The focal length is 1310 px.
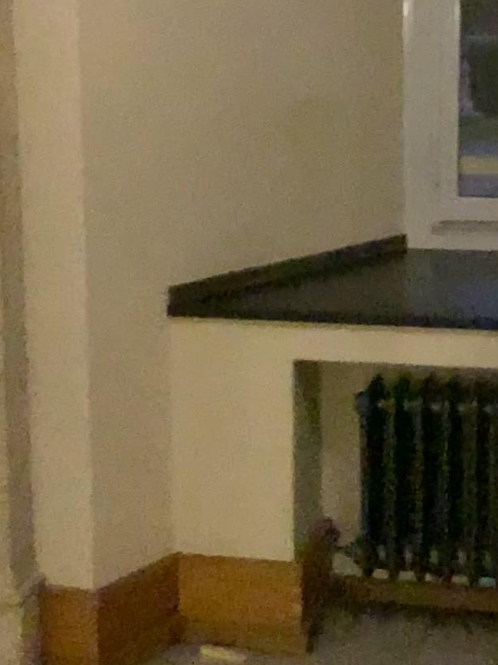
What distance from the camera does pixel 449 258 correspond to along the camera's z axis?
13.5 feet

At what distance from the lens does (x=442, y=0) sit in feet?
13.1

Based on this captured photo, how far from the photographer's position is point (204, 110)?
345 centimetres

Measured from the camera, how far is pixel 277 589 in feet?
11.4

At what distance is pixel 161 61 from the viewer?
3.31 meters

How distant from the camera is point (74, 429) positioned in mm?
3236

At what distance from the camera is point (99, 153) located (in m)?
3.15

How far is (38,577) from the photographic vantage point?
3.30m

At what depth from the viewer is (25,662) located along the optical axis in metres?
3.28
